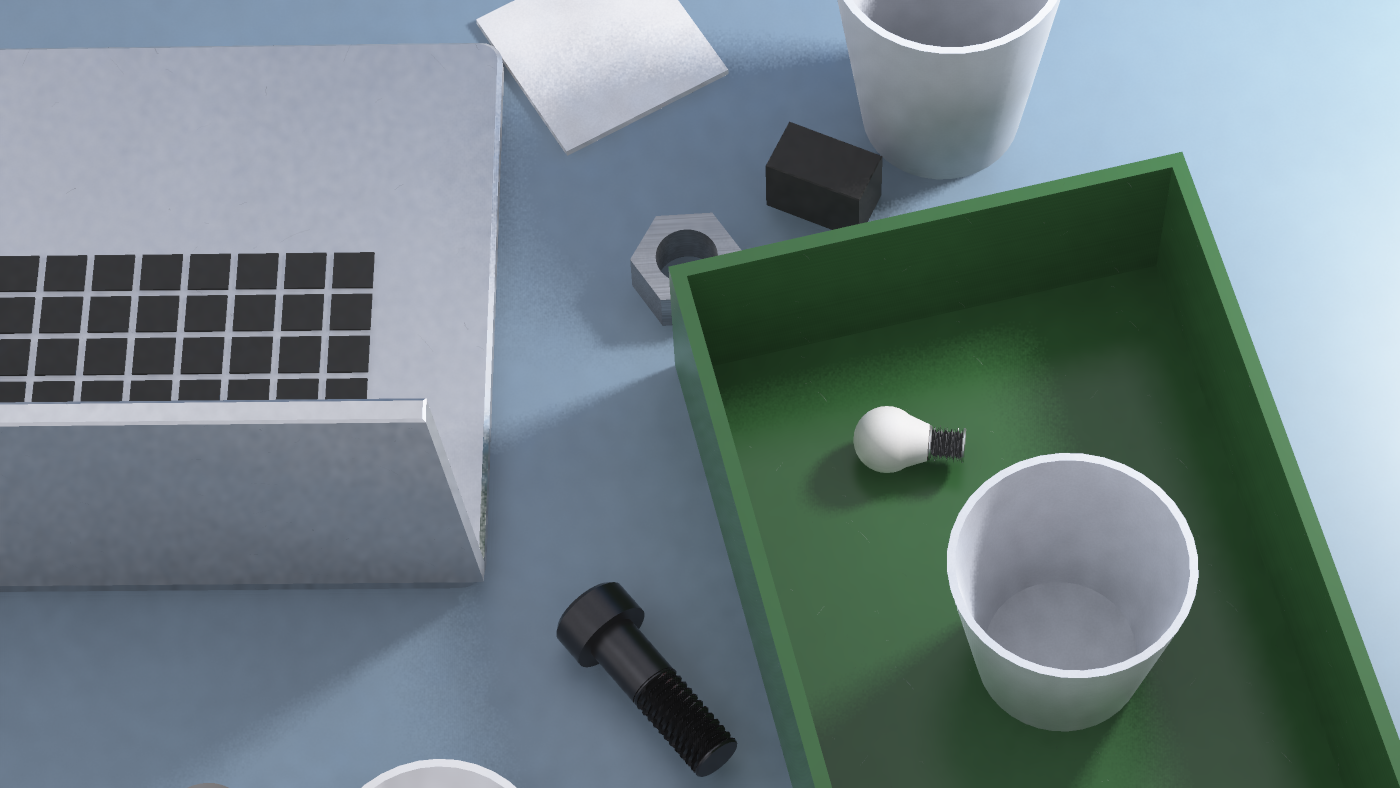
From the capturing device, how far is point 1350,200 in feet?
4.755

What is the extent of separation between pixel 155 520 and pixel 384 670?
0.412ft

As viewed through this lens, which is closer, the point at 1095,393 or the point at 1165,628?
the point at 1165,628

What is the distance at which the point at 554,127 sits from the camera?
1.472m

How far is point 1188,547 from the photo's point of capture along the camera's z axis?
128.8 centimetres

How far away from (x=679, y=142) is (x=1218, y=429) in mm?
250

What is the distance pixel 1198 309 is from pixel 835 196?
0.494 ft

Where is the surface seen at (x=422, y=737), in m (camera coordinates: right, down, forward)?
(-0.103, 0.127, 1.347)

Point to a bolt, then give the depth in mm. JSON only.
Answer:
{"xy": [643, 674], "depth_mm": 1330}

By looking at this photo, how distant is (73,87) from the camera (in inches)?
58.18

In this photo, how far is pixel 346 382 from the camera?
4.615 feet

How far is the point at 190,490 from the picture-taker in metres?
1.238

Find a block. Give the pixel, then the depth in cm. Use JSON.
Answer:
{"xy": [823, 178], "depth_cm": 142.6}

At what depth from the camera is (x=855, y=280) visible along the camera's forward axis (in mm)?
1387

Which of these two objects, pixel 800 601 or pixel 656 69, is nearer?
pixel 800 601

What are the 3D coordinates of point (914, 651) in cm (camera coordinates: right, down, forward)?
(8.0, 9.6, 135.6)

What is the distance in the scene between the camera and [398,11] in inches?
59.31

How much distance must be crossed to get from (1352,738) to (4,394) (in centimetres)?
52.9

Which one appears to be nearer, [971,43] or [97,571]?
[97,571]
